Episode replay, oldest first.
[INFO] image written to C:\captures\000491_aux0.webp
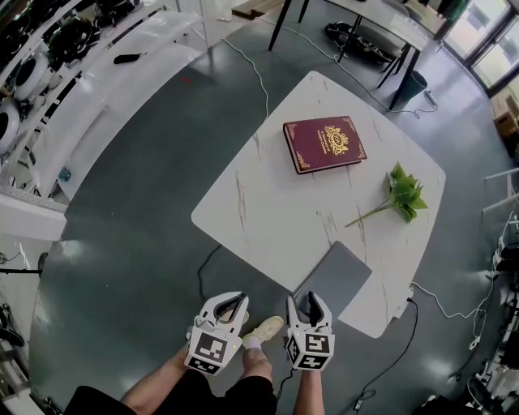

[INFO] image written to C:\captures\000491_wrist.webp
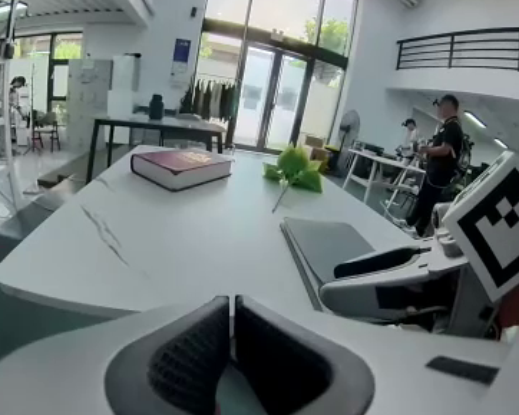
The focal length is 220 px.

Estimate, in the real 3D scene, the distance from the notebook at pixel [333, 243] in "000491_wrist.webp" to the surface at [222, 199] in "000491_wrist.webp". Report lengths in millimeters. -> 231 millimeters or so.
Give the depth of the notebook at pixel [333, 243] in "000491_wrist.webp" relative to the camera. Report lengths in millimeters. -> It's about 361 millimeters away.
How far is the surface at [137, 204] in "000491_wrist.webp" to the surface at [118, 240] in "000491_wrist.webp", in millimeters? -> roughly 108 millimeters
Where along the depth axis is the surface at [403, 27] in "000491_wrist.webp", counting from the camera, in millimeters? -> Looks like 4135 millimeters.
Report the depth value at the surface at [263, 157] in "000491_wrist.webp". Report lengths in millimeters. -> Roughly 4758 millimeters.
